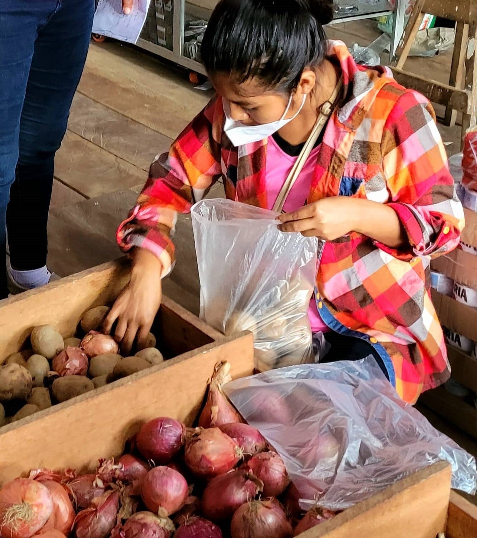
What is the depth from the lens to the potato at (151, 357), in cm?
96.0
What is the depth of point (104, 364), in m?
0.960
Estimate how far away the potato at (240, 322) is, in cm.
101.0
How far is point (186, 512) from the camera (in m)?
0.755
